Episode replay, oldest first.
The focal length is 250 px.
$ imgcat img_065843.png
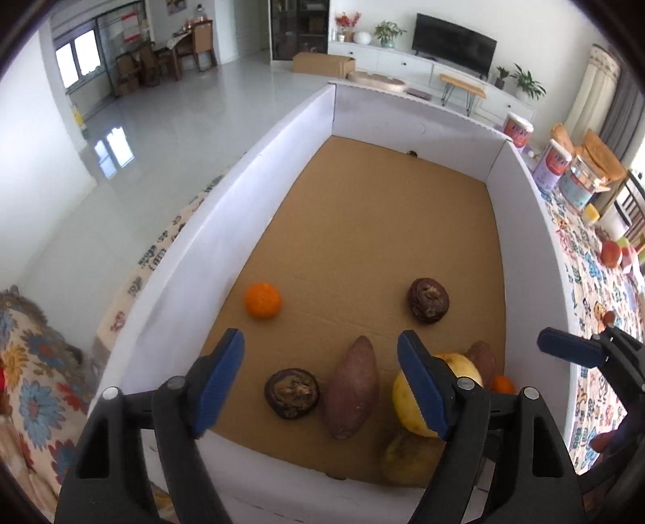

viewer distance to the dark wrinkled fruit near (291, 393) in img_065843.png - 6.3 inches
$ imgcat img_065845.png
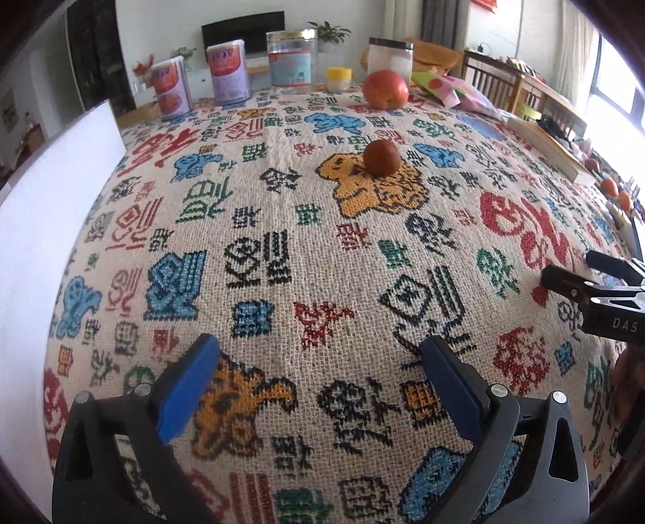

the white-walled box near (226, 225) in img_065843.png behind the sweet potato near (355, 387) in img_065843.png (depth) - 1.0 inches
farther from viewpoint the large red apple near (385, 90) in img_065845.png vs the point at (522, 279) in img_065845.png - The large red apple near (385, 90) in img_065845.png
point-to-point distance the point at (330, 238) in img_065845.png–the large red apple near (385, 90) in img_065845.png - 10.6 inches
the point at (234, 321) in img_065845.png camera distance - 4.8 inches
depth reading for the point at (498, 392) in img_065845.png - 2.4 inches
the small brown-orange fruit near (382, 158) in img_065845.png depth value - 7.1 inches
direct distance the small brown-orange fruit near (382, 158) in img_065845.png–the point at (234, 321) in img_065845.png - 6.2 inches
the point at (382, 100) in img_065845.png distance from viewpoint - 11.3 inches
